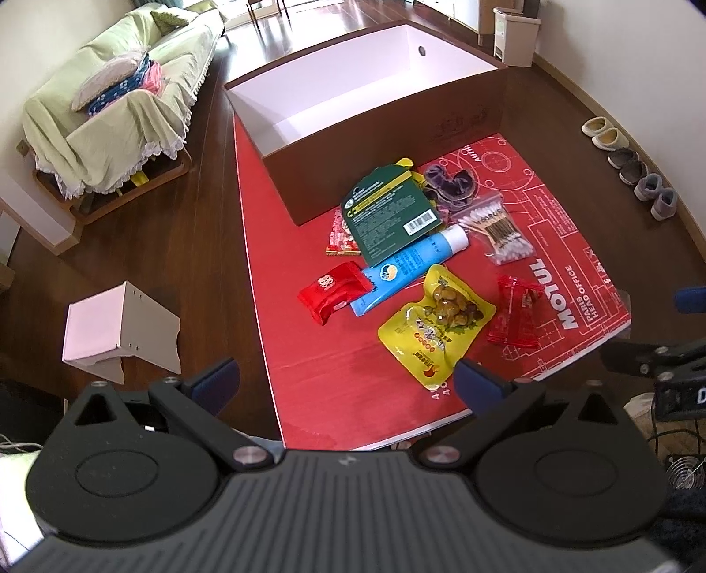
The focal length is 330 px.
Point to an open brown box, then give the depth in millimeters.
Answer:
(390,125), 332 millimeters

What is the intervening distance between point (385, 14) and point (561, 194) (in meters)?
2.591

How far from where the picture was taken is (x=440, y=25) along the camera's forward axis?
209.4cm

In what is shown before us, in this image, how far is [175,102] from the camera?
1.365 m

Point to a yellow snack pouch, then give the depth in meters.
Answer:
(436,321), 0.295 meters

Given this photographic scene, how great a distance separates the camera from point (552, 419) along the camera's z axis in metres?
0.074

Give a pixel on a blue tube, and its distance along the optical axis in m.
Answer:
(406, 264), 0.330 m

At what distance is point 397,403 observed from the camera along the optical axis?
28.6 centimetres

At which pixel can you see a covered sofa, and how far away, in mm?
(121, 136), 1173 mm

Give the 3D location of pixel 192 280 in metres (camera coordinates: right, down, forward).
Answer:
(-0.612, -0.001, 1.201)

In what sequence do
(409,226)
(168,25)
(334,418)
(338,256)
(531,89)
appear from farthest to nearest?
(168,25) > (531,89) > (338,256) > (409,226) > (334,418)

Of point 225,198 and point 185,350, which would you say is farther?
point 225,198

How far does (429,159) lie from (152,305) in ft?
3.183

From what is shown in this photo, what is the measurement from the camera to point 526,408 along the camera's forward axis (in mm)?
73

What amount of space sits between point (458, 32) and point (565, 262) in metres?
2.686

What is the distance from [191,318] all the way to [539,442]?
4.049 feet

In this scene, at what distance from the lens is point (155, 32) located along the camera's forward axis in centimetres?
211.1

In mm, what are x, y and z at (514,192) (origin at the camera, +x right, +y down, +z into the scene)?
(214, -112, 370)

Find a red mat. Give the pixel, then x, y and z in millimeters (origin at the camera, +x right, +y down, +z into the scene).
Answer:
(318, 375), at (-28, 93, 313)

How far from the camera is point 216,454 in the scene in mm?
60

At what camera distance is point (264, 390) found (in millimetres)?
959

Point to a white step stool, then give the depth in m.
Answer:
(118, 331), 0.765 m
